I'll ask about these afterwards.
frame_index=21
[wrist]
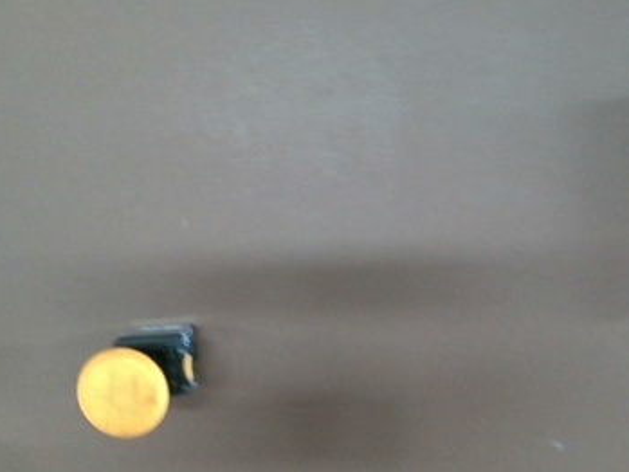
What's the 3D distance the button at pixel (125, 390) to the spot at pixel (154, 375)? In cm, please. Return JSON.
{"result_cm": 1.4}

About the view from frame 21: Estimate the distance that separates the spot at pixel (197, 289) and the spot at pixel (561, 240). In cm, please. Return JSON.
{"result_cm": 19.0}

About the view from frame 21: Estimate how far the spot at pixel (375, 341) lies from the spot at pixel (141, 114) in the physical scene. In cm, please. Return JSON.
{"result_cm": 16.8}

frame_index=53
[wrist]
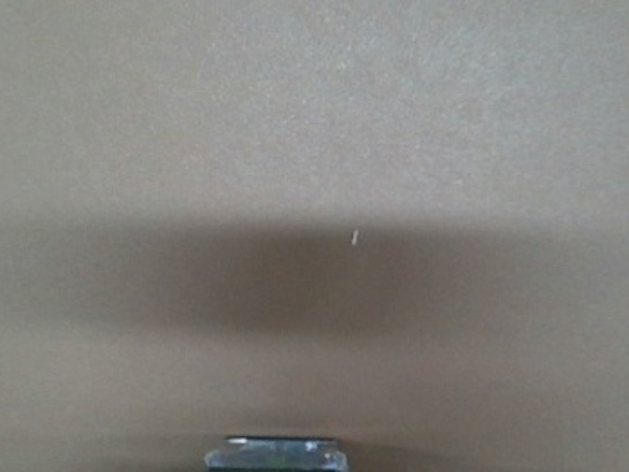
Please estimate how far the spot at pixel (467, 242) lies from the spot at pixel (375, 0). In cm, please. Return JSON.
{"result_cm": 6.8}

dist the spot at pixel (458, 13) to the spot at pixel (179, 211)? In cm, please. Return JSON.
{"result_cm": 9.0}

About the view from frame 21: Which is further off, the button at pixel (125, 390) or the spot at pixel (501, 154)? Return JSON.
{"result": "spot at pixel (501, 154)"}

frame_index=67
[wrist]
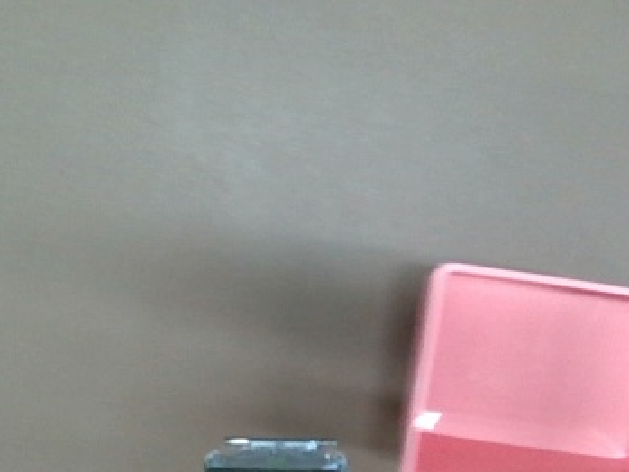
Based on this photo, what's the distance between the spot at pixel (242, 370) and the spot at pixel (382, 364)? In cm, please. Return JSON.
{"result_cm": 7.8}

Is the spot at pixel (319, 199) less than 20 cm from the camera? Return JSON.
{"result": false}

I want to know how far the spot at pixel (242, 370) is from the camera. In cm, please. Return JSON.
{"result_cm": 38.3}

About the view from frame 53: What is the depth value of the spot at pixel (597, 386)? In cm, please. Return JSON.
{"result_cm": 18.9}

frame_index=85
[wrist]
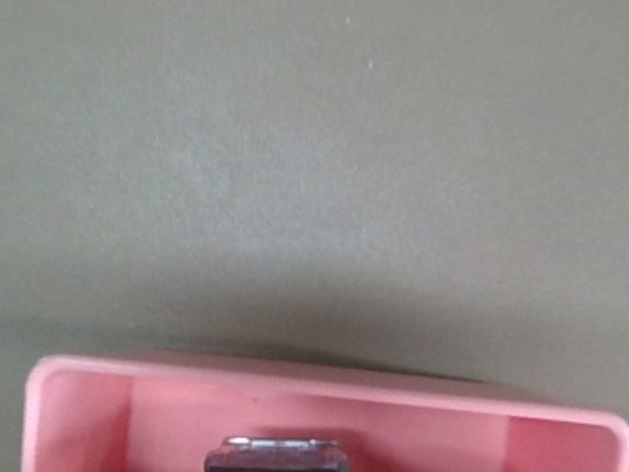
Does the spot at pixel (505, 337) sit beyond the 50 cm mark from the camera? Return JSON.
{"result": false}

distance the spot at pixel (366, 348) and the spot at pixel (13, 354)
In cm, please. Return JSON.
{"result_cm": 11.8}

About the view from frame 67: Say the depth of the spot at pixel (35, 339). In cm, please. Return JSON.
{"result_cm": 38.3}

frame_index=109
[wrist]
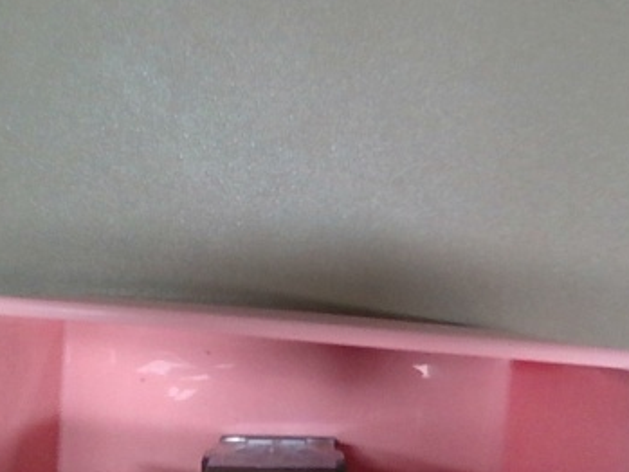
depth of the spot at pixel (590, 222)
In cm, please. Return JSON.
{"result_cm": 19.7}

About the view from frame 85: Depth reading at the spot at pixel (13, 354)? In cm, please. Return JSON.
{"result_cm": 23.0}

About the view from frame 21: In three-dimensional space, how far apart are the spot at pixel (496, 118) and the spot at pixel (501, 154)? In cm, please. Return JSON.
{"result_cm": 1.8}

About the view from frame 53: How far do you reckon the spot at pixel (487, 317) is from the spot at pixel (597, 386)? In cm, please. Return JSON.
{"result_cm": 3.6}

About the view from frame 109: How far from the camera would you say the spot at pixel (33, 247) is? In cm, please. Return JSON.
{"result_cm": 19.6}

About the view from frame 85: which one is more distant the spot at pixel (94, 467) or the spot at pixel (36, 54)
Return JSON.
{"result": "spot at pixel (36, 54)"}

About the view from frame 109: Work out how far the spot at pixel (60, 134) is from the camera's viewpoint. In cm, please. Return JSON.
{"result_cm": 19.5}

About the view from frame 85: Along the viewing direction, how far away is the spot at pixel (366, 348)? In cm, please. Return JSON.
{"result_cm": 23.3}

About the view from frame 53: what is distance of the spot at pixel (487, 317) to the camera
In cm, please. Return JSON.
{"result_cm": 19.0}

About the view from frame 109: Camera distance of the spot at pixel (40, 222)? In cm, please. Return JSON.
{"result_cm": 19.6}

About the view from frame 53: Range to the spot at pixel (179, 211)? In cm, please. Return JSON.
{"result_cm": 19.3}

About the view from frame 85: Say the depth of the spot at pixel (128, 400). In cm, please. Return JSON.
{"result_cm": 22.6}

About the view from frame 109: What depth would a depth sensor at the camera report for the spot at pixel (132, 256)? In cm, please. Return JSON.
{"result_cm": 19.6}

